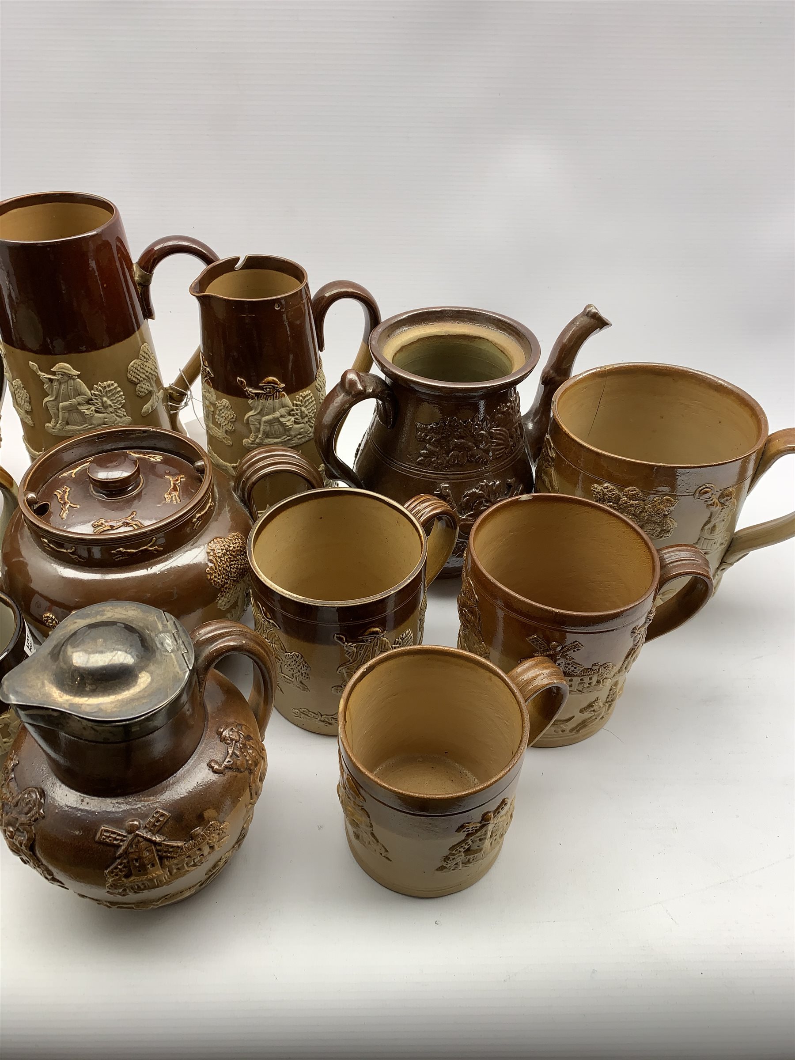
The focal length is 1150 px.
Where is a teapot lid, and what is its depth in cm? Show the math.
Location: (115, 491)
Opposite edges: (29, 506), (202, 476)
Size in the image = √((202 - 29)² + (506 - 476)²) = 176 px
Actual size ≈ 9.5 cm
Depth = focal length · actual size / size in the image = 1150 · 9.5 / 176 = 62.1 cm
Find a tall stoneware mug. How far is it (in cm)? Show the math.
Location: (337, 580)
Opposite edges: (320, 730), (346, 491)
Size in the image = √((346 - 320)² + (730 - 491)²) = 240 px
Actual size ≈ 13.4 cm
Depth = focal length · actual size / size in the image = 1150 · 13.4 / 240 = 64.2 cm
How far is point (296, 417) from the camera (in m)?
0.715
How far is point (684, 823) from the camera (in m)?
0.621
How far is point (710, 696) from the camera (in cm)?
69.2
